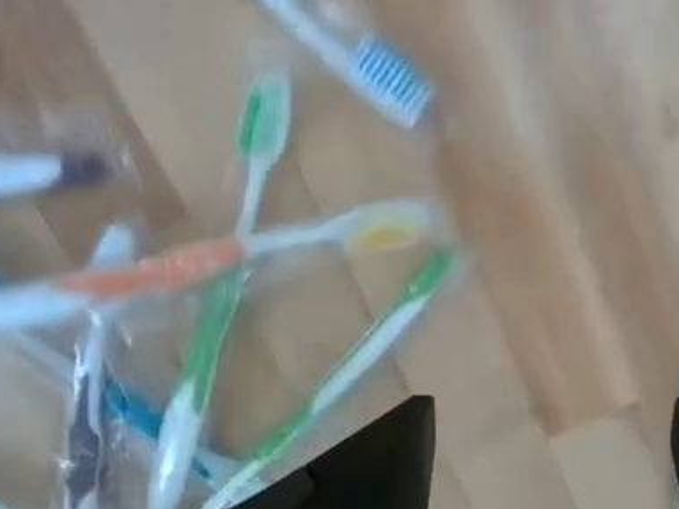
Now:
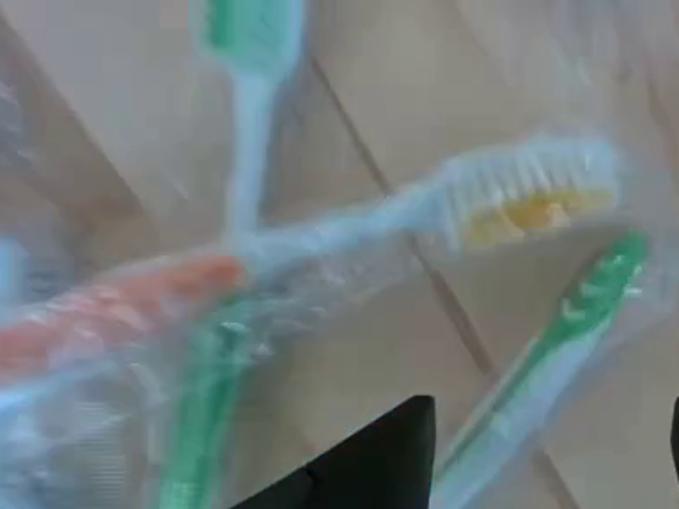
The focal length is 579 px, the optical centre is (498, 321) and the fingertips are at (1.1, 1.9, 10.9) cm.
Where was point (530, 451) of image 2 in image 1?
[386, 358]
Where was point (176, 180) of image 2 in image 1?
[213, 204]
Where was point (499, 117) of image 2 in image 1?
[380, 187]
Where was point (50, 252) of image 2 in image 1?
[145, 235]
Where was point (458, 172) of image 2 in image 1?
[359, 214]
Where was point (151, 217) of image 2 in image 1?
[196, 222]
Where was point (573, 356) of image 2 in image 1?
[412, 310]
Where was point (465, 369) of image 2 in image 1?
[355, 315]
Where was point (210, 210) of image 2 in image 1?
[229, 221]
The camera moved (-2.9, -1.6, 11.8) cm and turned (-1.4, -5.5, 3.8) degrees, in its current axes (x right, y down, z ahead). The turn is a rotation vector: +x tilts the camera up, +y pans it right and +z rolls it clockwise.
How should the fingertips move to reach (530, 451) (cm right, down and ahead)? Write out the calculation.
Same point in image 1: (386, 358)
Lens distortion: small
With the camera's turn undone = (386, 358) rotated by (1.4, 5.5, -3.8) degrees = (445, 349)
Disparity in y = 349 − 451 = -102 px
Pixels from centre = 349 − 321 = 28 px
Depth = (focal length × move down − pixels from centre × move ahead) ÷ disparity = (579 × (-1.6) − 28 × 11.8) ÷ (-102) = (-926.4 − 330.4) ÷ (-102) = -1256.8 ÷ (-102) = 12.3 cm
Right of the camera = (x − centre x) × depth ÷ focal length = (530 − 498) × 12.3 ÷ 579 = 0.7 cm
Down from the camera = (y − centre y) × depth ÷ focal length = (451 − 321) × 12.3 ÷ 579 = 2.8 cm
Offset = (right, down, depth) − fingertips = (0.7, 2.8, 12.3) − (1.1, 1.9, 10.9) = (-0.4, 0.9, 1.4) cm
If I closed now, would that point be between the fingertips? maybe
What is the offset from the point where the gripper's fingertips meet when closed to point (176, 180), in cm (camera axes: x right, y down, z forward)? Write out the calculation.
Same point in image 1: (213, 204)
Lens distortion: small
With the camera's turn undone = (213, 204) rotated by (1.4, 5.5, -3.8) degrees = (271, 211)
Disparity in x = 271 − 176 = 95 px
Pixels from centre = 271 − 498 = -227 px
Depth = (focal length × move right − pixels from centre × move ahead) ÷ disparity = (579 × (-2.9) − (-227) × 11.8) ÷ 95 = (-1679.1 − (-2678.6)) ÷ 95 = 999.5 ÷ 95 = 10.5 cm
Right of the camera = (x − centre x) × depth ÷ focal length = (176 − 498) × 10.5 ÷ 579 = -5.8 cm
Down from the camera = (y − centre y) × depth ÷ focal length = (180 − 321) × 10.5 ÷ 579 = -2.6 cm
Offset = (right, down, depth) − fingertips = (-5.8, -2.6, 10.5) − (1.1, 1.9, 10.9) = (-6.9, -4.5, -0.4) cm
If I closed now, would that point be between the fingertips? no
